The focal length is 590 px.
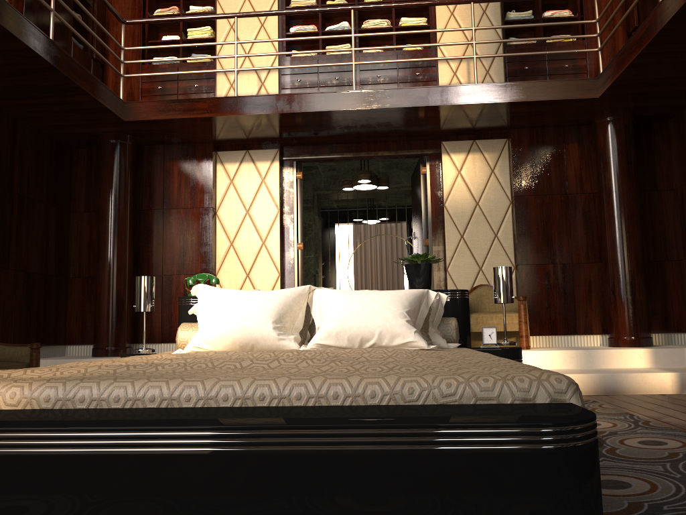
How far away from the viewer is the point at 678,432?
98.8 inches

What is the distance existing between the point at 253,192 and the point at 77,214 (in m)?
1.65

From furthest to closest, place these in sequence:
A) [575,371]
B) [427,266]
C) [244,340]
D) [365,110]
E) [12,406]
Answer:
[365,110], [575,371], [427,266], [244,340], [12,406]

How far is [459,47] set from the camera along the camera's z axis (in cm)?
550

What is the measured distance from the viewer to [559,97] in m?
4.63

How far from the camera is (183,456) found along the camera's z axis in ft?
3.05

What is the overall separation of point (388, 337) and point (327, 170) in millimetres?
4837

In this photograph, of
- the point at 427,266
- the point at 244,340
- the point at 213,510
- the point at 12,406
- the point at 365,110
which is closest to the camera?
the point at 213,510

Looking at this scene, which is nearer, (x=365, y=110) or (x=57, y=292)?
(x=365, y=110)

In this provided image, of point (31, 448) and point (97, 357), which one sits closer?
point (31, 448)

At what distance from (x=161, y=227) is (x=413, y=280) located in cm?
308

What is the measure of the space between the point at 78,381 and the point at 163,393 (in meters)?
0.20

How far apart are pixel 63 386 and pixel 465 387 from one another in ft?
2.67

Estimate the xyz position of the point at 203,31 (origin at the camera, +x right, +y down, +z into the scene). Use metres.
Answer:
(-1.39, -2.25, 5.92)

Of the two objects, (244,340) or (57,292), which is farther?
(57,292)

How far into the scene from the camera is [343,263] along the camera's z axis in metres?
7.29

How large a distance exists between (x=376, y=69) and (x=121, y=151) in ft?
8.01

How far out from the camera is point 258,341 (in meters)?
2.35

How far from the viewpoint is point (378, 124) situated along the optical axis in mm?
5099

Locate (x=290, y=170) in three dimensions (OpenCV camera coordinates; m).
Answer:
(-0.50, -0.82, 5.63)

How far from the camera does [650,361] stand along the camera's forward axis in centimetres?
435

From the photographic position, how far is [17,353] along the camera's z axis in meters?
3.95

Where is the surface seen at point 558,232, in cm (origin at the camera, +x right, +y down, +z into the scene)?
(187, -22, 515)
